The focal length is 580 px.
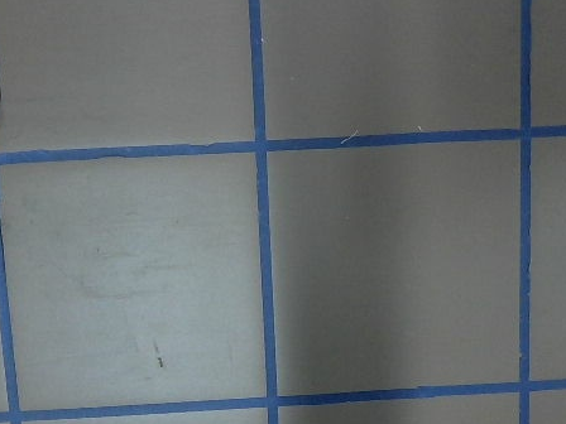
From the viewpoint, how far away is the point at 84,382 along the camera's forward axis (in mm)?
535

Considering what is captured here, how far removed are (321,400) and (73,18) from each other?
0.412 meters

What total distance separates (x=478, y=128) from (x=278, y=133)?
18.1 cm

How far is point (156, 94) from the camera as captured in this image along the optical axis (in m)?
0.523

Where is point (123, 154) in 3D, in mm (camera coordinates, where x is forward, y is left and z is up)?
(525, 143, 51)

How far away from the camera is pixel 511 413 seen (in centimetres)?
55.4

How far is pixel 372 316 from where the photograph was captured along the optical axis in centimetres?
54.3

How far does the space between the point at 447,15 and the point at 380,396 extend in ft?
1.161

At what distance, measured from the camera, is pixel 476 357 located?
549 millimetres

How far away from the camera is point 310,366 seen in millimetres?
543

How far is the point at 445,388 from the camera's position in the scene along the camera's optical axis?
0.550 meters

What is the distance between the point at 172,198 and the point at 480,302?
302 mm

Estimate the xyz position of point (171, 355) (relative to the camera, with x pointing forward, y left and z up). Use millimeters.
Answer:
(537, 104, -134)

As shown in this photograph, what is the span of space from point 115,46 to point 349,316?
1.053 feet

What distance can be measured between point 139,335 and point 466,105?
1.198ft

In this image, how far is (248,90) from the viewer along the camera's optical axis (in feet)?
1.727

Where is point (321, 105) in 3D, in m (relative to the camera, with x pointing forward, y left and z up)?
(0.530, -0.034, 0.095)

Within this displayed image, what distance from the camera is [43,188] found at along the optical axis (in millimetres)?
523
